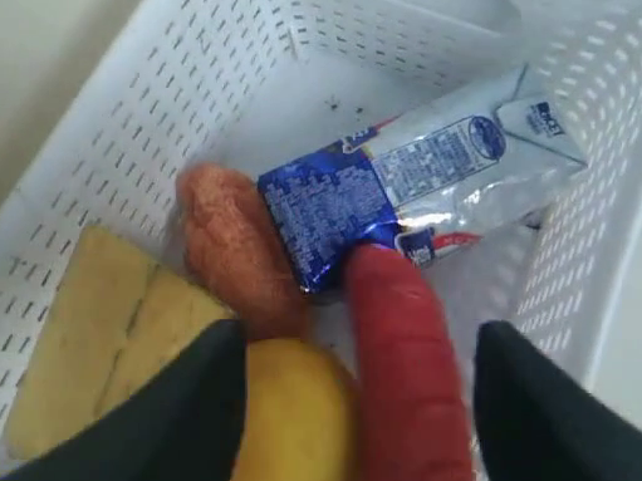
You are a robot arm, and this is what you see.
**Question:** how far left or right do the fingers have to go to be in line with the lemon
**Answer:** left: 0.7 in

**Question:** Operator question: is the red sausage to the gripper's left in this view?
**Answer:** no

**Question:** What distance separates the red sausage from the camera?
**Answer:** 5.7 in

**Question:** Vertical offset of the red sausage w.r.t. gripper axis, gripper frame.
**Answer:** down: 0.9 in

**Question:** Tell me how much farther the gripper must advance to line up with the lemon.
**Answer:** 1.1 in

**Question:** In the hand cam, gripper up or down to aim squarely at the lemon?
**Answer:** down

